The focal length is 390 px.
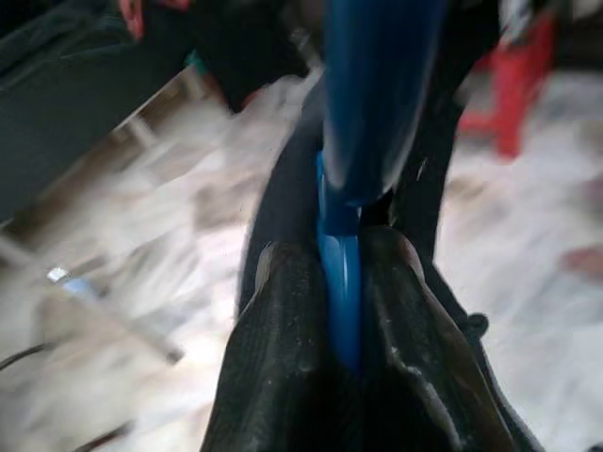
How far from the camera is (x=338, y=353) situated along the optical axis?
6.8 cm

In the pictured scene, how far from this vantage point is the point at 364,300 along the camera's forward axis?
2.80 inches

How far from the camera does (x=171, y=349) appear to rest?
1016mm

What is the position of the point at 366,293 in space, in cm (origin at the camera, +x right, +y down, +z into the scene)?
(1.2, 1.3, 7.0)

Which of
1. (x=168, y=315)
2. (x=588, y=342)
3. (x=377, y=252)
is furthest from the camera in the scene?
(x=168, y=315)

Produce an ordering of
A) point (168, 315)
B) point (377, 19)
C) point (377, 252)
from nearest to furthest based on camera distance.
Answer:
point (377, 19) → point (377, 252) → point (168, 315)

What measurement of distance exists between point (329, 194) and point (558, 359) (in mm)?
957

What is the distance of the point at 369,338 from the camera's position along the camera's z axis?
0.07 meters

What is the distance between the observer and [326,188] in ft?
0.23

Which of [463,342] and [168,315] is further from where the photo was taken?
[168,315]

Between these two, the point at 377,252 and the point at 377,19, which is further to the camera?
the point at 377,252

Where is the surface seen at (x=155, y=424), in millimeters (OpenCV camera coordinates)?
(-360, 491, 924)

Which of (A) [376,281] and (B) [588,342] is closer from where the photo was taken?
(A) [376,281]

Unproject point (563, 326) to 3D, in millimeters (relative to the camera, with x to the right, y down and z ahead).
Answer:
(569, 226, 829)

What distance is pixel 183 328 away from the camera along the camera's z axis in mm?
1079

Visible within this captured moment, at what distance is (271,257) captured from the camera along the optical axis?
0.259ft

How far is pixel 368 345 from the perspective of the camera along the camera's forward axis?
6.6 cm

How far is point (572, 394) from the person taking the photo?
0.77 metres

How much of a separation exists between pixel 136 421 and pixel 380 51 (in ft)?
3.65

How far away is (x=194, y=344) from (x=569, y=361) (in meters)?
0.89

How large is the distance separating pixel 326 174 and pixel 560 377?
37.62 inches

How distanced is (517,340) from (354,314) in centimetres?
92.7

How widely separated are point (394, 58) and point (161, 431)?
1.06 m
